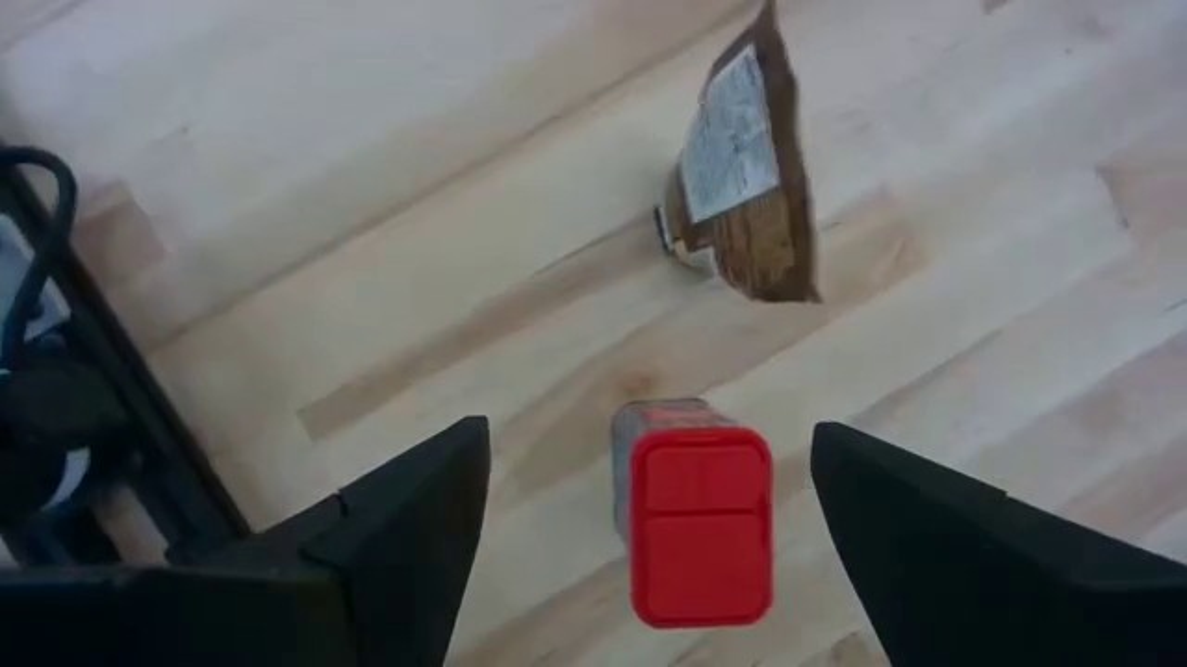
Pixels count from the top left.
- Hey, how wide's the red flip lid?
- 4.7 centimeters.
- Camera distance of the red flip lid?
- 20.0 centimeters.
